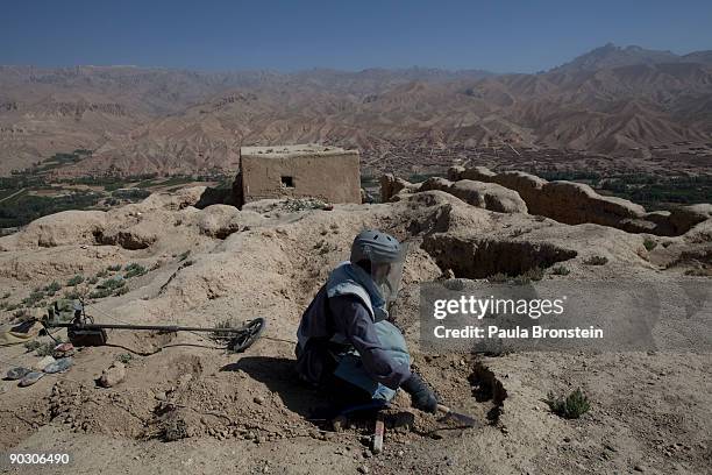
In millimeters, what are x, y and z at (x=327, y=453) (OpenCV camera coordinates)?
(-203, 1541, 3574)

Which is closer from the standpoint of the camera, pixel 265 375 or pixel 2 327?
pixel 265 375

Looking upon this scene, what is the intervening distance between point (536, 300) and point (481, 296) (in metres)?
0.70

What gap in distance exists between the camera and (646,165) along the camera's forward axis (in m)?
56.9

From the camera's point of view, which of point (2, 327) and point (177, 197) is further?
point (177, 197)

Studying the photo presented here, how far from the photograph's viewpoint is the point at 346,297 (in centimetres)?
372

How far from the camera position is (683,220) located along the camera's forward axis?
1063 centimetres

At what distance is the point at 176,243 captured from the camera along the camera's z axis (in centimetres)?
1221

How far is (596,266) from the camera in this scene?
710 cm

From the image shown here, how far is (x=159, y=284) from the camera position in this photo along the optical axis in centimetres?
823

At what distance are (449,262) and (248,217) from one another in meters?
5.42

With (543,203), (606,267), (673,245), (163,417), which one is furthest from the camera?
(543,203)

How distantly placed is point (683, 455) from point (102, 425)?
4.30 metres

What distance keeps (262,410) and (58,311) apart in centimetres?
322

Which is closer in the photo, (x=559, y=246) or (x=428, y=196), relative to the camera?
(x=559, y=246)

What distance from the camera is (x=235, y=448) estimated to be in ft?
12.0

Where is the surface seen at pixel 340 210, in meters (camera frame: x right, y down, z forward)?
(-0.36, -0.63, 11.62)

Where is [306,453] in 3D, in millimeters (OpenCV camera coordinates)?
(-354, 1544, 3582)

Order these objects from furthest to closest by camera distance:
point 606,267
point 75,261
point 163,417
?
point 75,261
point 606,267
point 163,417

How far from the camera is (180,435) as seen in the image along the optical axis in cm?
374

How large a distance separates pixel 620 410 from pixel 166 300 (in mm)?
5554

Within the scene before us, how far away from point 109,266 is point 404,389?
9.29 meters

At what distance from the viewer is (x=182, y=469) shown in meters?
3.49
